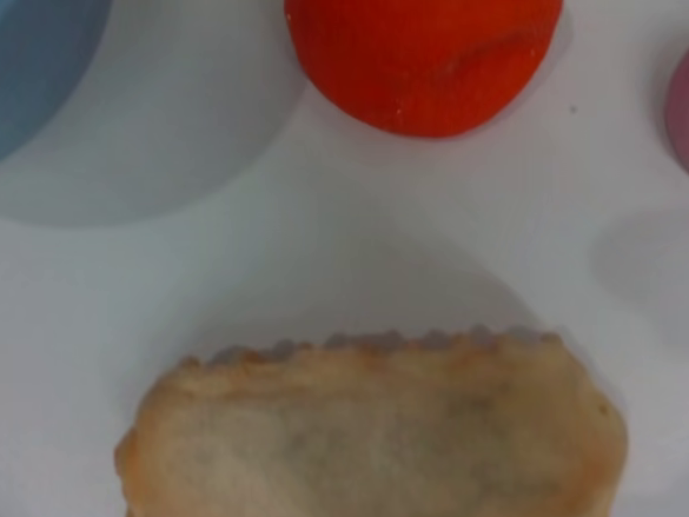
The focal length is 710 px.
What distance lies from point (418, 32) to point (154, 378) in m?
0.134

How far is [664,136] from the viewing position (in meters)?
0.242

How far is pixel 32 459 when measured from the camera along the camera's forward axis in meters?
0.225

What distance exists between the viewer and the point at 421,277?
23.4 cm

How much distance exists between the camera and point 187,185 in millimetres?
241

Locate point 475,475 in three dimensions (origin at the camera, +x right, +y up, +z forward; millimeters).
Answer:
(36, -60, 199)

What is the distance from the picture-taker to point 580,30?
248mm

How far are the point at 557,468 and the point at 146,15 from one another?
20.0 cm

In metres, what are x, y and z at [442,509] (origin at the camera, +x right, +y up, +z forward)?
(0.027, -0.068, 0.196)

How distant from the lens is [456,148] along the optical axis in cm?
24.2

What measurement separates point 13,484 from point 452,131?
0.178m

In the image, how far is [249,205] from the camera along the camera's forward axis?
239 mm

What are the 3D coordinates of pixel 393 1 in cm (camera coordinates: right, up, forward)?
(1.4, 7.2, 20.0)

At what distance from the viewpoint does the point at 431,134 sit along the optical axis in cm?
23.2

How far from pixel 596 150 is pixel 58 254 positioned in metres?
0.183

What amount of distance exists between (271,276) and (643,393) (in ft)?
0.407

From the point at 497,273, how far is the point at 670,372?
0.062 m

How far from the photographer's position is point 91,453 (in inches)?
8.88
